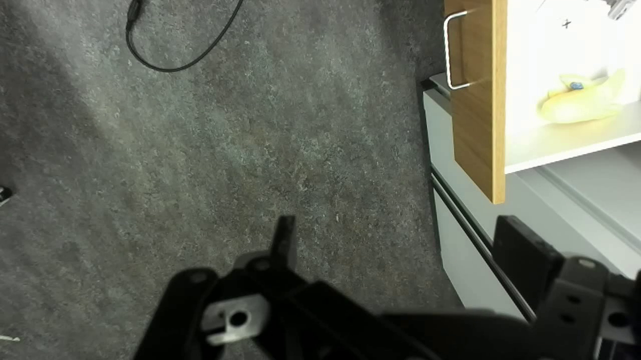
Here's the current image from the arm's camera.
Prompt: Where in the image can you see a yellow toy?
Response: (581,104)

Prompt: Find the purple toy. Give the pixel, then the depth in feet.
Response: I'd need a view that shows the purple toy, and this one doesn't.

